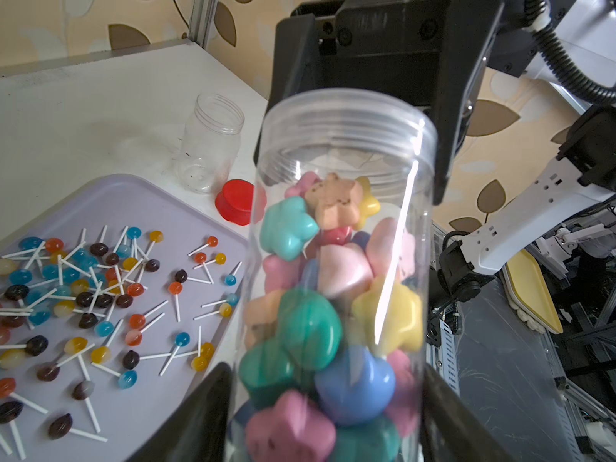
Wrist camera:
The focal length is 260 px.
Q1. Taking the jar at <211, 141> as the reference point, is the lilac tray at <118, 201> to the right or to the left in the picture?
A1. Left.

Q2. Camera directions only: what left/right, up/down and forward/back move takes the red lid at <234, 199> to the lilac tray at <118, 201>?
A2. Left 127 millimeters / down 9 millimeters / back 68 millimeters.

